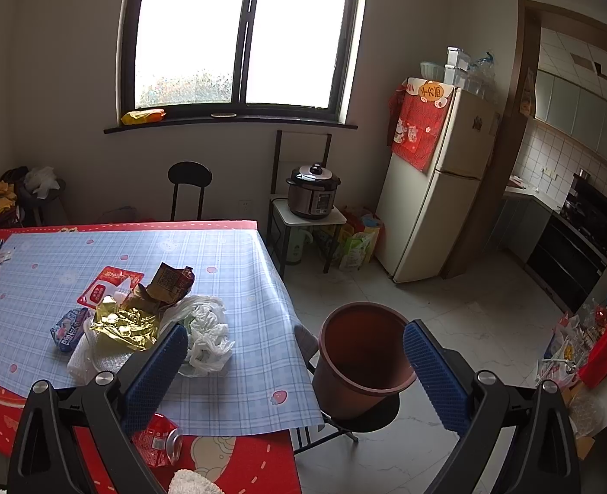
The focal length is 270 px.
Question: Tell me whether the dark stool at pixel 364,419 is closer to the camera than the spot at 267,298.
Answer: No.

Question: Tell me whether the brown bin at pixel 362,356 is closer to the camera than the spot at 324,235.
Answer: Yes.

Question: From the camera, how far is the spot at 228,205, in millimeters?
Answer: 1698

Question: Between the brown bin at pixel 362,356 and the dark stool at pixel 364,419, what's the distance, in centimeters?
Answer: 20.1

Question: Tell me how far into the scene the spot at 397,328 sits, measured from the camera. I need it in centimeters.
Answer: 64.3

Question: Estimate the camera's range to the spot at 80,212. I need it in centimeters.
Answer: 126.8

